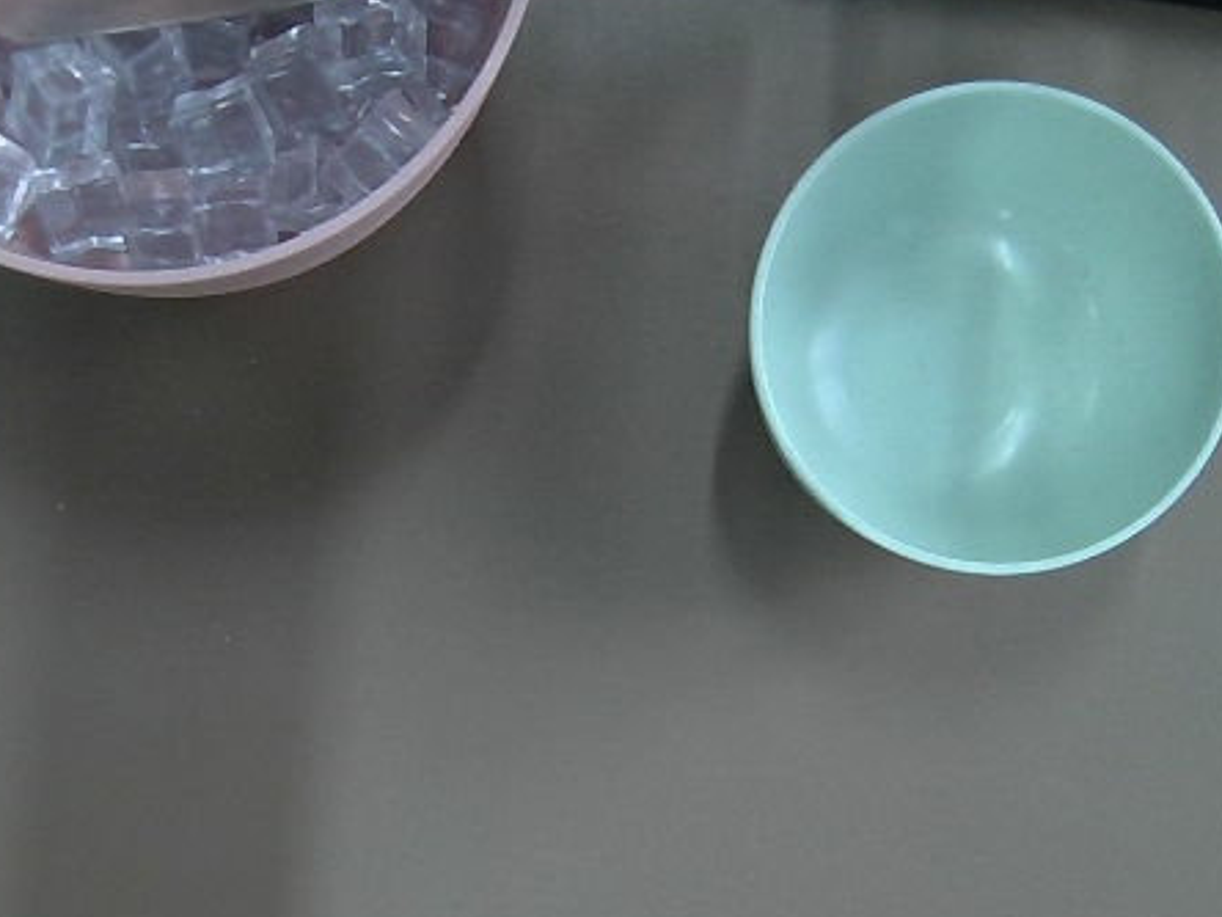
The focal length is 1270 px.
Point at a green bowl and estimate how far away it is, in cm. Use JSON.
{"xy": [1000, 285], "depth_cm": 39.7}
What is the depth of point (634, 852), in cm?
40.5
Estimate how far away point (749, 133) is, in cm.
40.7
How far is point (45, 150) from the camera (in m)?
0.349
